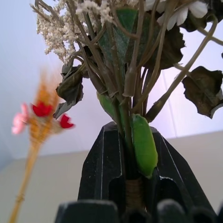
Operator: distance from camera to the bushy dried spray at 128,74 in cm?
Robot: 7.5
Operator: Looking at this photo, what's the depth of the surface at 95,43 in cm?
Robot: 8.1
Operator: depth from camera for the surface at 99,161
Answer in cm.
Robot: 6.4
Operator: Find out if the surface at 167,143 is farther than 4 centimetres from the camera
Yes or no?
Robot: yes
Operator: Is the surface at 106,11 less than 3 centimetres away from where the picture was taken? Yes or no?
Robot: no
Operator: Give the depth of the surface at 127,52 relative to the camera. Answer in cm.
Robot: 7.7
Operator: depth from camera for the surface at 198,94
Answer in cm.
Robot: 11.0
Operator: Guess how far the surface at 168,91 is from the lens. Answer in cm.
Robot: 11.3
